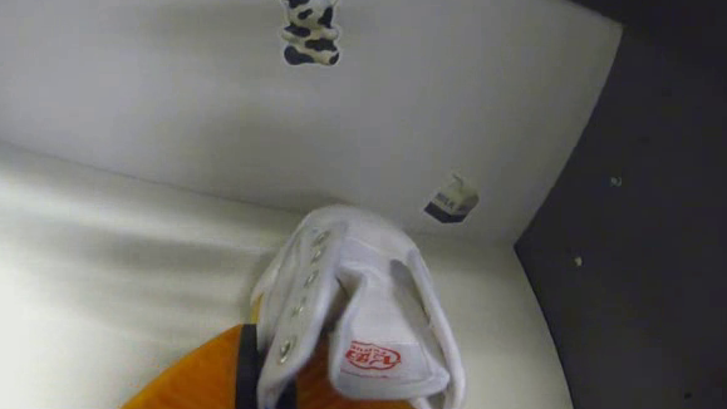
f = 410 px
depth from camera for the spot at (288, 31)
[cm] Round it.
20 cm

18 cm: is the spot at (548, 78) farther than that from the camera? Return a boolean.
true

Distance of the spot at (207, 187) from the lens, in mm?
269 mm

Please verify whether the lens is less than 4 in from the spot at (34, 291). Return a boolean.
false

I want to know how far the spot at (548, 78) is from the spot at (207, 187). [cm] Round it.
25 cm

